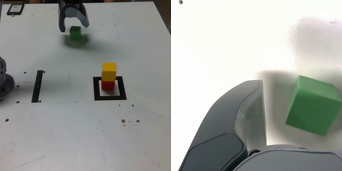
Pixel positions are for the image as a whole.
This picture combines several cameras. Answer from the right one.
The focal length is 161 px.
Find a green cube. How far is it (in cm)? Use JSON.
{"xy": [312, 106], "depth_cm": 14.4}
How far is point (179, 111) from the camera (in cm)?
23.6
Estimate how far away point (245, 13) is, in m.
0.16
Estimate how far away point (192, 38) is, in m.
0.18
